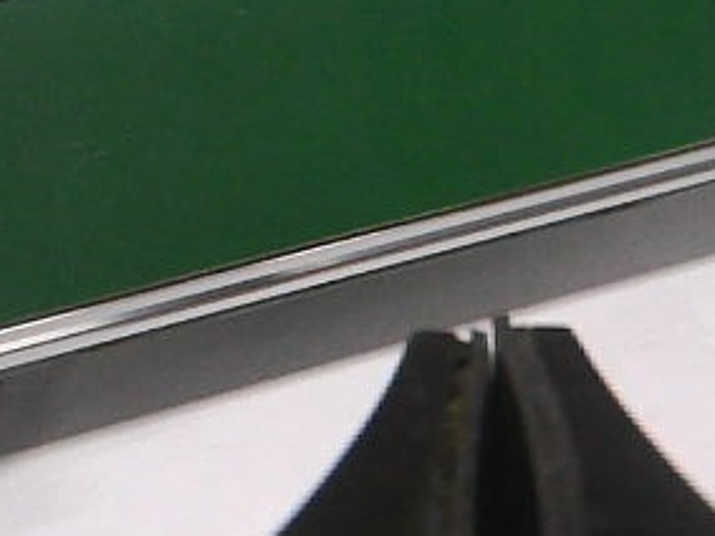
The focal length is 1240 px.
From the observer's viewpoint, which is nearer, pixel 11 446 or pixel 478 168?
pixel 478 168

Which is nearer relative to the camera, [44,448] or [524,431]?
[524,431]

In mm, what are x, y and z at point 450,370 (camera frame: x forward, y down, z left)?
(113, 9, -8)

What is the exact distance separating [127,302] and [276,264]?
0.05m

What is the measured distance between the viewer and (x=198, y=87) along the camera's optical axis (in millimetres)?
447

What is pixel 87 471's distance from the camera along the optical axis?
44.1cm

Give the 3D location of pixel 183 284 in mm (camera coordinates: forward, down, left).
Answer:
(402, 5, 54)

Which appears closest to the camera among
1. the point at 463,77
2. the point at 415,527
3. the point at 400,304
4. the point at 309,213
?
the point at 415,527

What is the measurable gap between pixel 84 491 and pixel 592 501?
0.37 metres

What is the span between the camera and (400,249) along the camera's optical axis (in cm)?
41.6

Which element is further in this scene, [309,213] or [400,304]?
[400,304]

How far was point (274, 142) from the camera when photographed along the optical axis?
0.43 metres

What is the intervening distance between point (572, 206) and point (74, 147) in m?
0.17

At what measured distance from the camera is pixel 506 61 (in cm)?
44.7

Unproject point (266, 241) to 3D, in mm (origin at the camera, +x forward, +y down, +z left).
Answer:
(406, -9, 29)

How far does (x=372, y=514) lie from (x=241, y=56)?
383 mm

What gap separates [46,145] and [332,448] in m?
0.14

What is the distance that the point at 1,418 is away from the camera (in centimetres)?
45.4

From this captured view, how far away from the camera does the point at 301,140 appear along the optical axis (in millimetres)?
431

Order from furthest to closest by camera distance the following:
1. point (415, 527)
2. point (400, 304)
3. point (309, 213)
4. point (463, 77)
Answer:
point (400, 304), point (463, 77), point (309, 213), point (415, 527)

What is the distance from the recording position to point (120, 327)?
40.9 cm

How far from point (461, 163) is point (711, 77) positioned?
10.0cm

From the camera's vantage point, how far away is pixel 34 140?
437 millimetres
